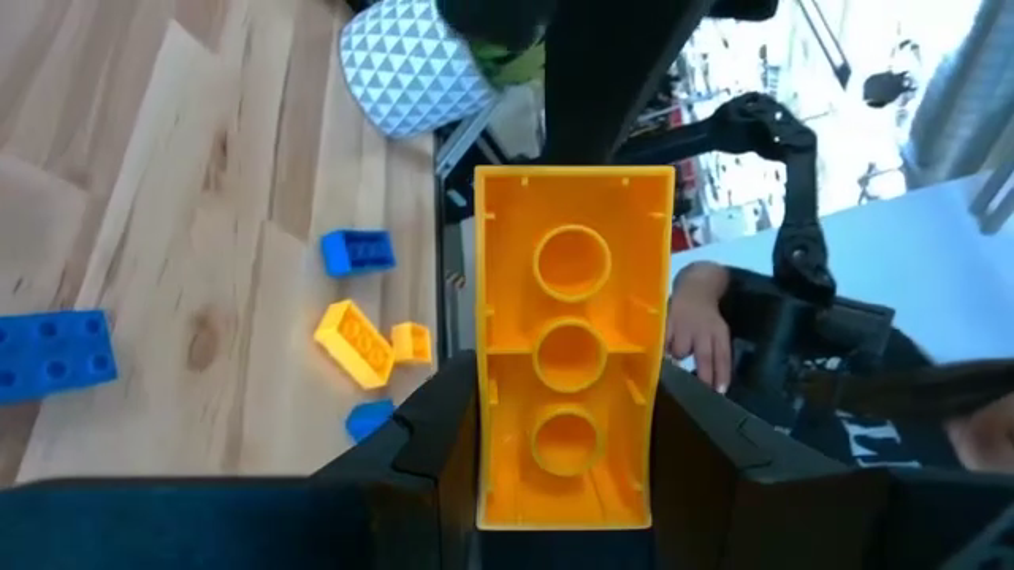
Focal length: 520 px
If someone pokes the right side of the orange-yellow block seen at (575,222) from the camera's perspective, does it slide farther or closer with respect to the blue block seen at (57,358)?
closer
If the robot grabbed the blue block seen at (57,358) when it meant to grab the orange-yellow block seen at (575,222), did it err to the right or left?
left
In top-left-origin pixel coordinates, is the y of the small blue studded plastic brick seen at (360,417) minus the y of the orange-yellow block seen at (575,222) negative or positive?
positive
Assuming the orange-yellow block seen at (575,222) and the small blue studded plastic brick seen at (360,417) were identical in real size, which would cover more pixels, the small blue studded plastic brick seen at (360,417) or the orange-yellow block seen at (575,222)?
the orange-yellow block
